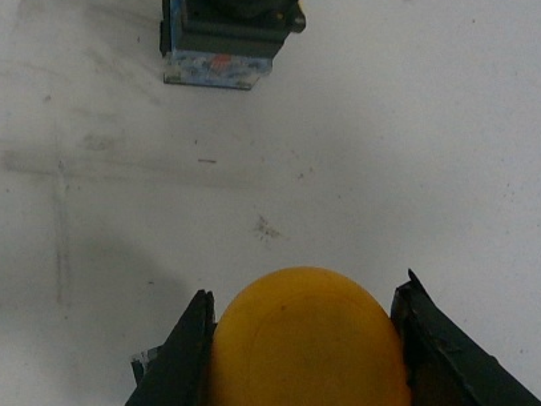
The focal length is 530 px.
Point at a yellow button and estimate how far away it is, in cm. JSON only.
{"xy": [309, 385], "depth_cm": 8.2}
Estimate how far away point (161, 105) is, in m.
0.181
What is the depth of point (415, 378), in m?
0.081
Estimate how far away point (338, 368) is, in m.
0.083
